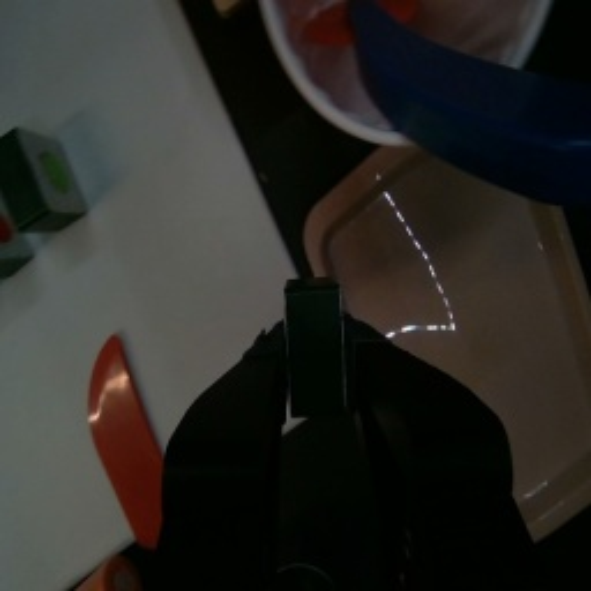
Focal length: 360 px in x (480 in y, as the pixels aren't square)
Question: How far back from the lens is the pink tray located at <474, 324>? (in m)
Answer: Roughly 0.232 m.

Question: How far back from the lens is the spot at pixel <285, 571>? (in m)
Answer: Roughly 0.224 m.

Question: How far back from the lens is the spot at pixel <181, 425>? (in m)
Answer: Roughly 0.079 m.

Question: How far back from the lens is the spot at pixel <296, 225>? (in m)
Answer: Roughly 0.225 m.

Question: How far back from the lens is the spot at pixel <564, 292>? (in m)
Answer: Roughly 0.225 m.

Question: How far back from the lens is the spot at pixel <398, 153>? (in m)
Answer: Roughly 0.212 m.

